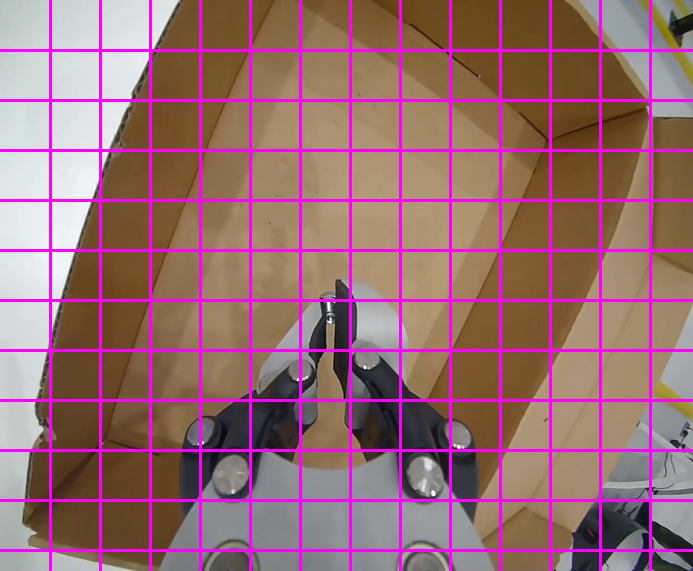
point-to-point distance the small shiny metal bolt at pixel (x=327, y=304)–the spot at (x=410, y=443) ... 6.5 cm.
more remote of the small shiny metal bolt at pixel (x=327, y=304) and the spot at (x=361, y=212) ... The spot at (x=361, y=212).
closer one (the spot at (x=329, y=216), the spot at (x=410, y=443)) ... The spot at (x=410, y=443).
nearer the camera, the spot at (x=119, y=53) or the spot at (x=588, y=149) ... The spot at (x=119, y=53).
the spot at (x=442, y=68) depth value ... 15.5 cm.
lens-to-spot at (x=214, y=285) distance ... 15.1 cm.
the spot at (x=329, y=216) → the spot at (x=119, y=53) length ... 14.5 cm.
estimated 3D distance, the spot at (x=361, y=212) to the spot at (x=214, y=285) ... 9.8 cm.
